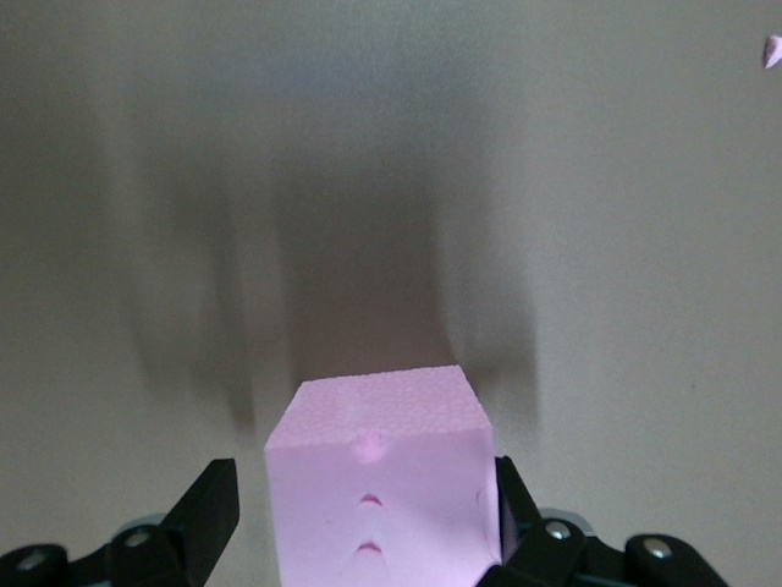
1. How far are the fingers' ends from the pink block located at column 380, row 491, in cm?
4.3cm away.
